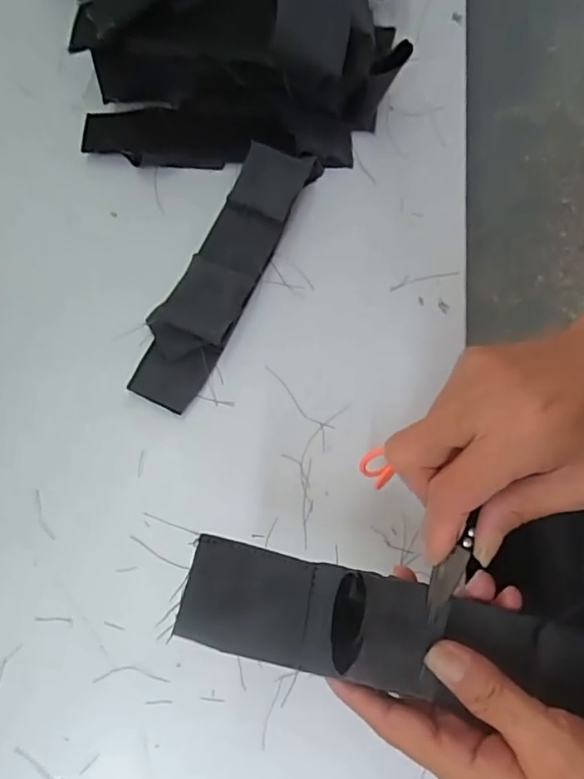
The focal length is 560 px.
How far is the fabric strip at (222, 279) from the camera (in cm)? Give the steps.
Edge pixels: (281, 152), (150, 402)
Physical size: about 19.3 cm
Size in pixels = sqrt((281 - 150)^2 + (402 - 152)^2) = 282 px
Depth = focal length * physical size / size in pixels = 560 * 19.3 / 282 = 38.3 cm
